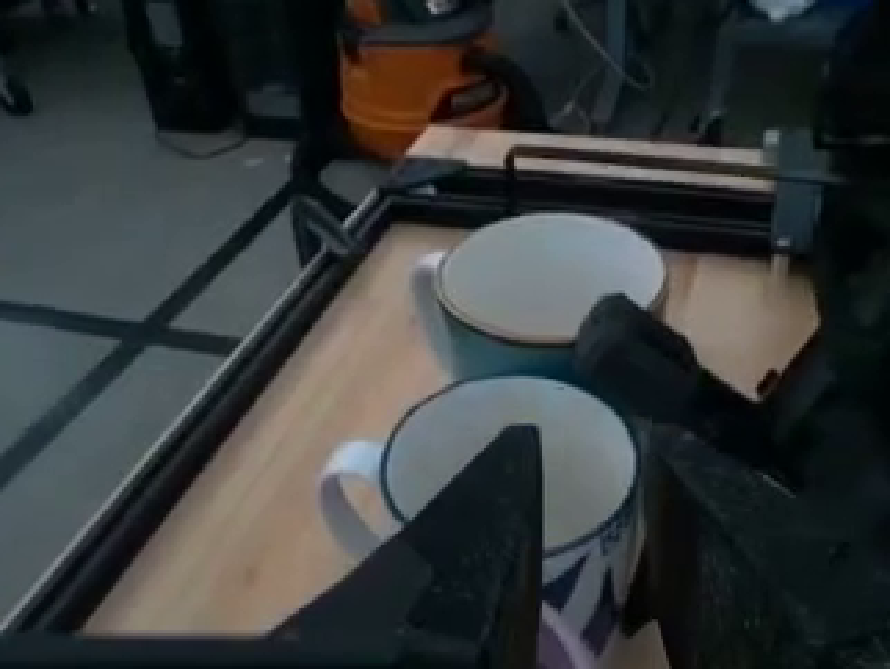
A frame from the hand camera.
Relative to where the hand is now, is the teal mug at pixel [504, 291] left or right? left
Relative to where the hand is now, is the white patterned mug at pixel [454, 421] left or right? left
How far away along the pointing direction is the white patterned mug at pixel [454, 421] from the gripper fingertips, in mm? 180 millimetres
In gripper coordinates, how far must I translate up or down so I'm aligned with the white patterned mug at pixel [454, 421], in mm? 82 millimetres down
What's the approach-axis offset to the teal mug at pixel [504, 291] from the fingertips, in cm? 23.6 centimetres
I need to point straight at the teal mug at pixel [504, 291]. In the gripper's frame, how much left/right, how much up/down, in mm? 20 millimetres left, then 54 millimetres down
